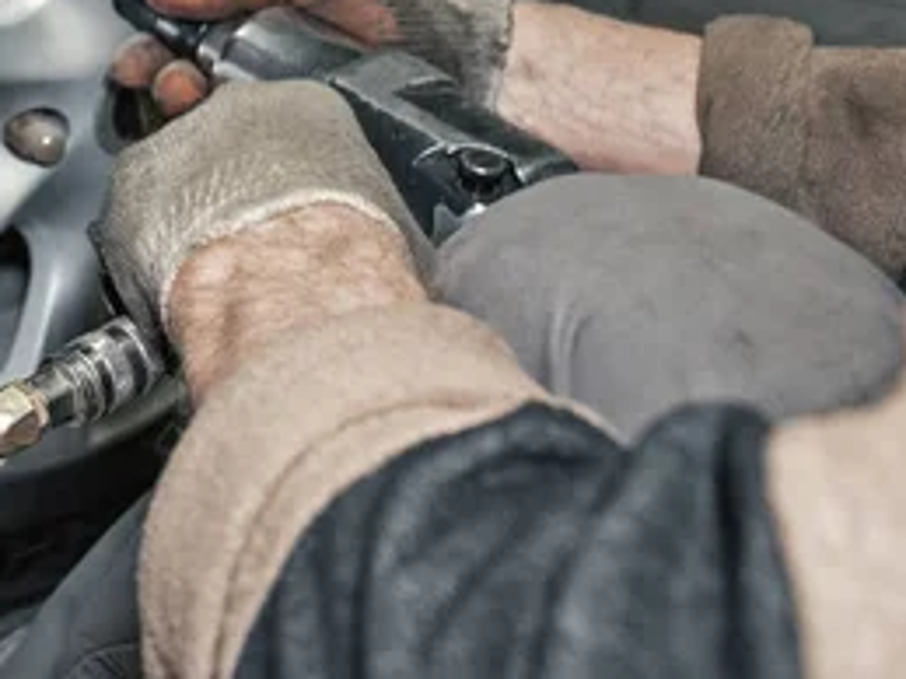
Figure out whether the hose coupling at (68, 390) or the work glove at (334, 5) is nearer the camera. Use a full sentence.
The nearer to the camera, of the work glove at (334, 5) and the hose coupling at (68, 390), is the hose coupling.

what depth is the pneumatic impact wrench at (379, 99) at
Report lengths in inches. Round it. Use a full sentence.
Measured from the camera, the pneumatic impact wrench at (379, 99) is 47 inches away.

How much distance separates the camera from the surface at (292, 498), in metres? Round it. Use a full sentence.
In this image, the depth of the surface at (292, 498) is roughly 0.89 metres.

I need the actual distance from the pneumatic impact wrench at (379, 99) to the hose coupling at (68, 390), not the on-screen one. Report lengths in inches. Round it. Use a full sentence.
Between the pneumatic impact wrench at (379, 99) and the hose coupling at (68, 390), the distance is 8 inches.

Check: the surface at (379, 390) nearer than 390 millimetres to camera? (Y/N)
N

